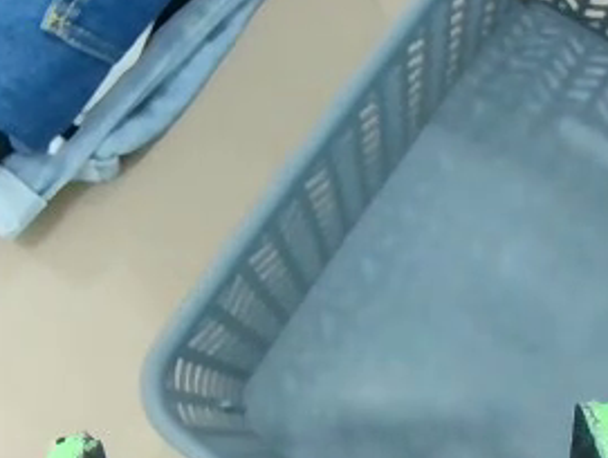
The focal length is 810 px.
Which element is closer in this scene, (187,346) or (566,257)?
(187,346)

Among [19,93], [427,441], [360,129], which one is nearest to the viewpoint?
[360,129]

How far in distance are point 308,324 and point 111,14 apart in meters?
0.17

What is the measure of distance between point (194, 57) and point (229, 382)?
0.18 metres

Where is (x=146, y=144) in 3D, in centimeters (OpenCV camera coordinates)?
(-8.5, -4.5, 43.2)

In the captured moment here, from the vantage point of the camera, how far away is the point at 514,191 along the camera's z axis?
1.326 feet

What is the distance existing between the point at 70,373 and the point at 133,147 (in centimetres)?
12.1

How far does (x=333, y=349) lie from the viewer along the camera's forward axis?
0.39 meters

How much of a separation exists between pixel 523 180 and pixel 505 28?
89 mm

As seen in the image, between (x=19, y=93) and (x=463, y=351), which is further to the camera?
(x=463, y=351)

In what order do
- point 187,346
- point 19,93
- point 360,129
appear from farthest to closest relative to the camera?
point 19,93 → point 360,129 → point 187,346

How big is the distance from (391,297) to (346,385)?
4.8cm

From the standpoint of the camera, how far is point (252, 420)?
386mm

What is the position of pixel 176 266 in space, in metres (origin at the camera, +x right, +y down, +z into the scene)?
(-0.066, 0.019, 0.414)

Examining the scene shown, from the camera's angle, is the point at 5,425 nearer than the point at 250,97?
Yes

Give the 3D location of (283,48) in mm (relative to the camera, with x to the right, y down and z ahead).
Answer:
(-12, -99, 442)

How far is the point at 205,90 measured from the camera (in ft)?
1.44

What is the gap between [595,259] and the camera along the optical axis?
0.39m

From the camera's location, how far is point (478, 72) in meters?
0.42

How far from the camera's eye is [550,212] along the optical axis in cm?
40.0

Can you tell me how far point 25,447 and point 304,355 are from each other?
0.504 ft

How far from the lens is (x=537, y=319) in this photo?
1.267 feet

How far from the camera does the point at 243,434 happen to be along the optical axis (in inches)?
13.98
